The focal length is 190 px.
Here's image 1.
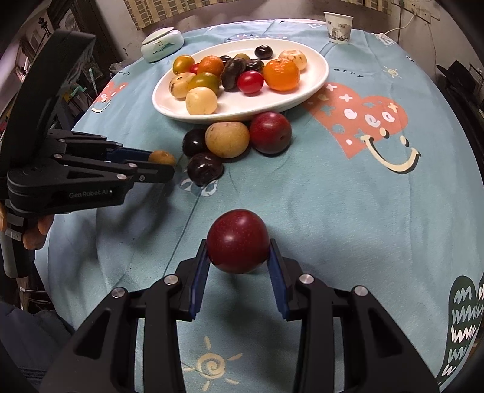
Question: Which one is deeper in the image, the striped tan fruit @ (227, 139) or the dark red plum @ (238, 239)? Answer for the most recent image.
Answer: striped tan fruit

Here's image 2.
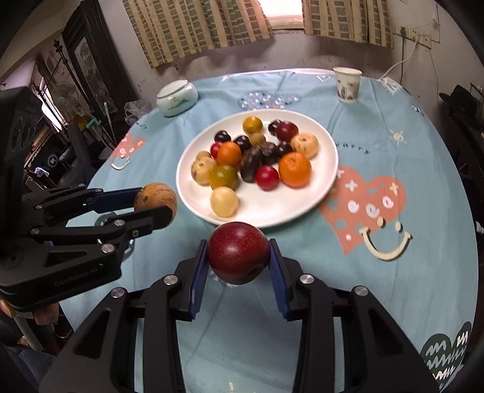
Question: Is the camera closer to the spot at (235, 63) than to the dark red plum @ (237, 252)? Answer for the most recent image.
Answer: No

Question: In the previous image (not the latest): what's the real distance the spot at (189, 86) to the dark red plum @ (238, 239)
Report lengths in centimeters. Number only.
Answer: 20.7

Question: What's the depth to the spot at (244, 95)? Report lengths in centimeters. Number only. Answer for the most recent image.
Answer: 47.0

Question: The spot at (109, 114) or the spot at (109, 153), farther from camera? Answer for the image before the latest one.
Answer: spot at (109, 114)

